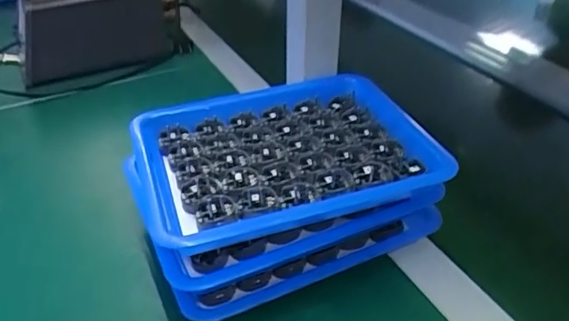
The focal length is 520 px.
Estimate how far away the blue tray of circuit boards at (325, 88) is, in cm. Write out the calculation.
Edge pixels: (139, 212), (433, 137)
Real size ≈ 23.4 cm
Apparent size = √((433 − 139)² + (212 − 137)²) = 303 px
Depth = focal length × real size ÷ apparent size = 520 × 23.4 ÷ 303 = 40.2 cm
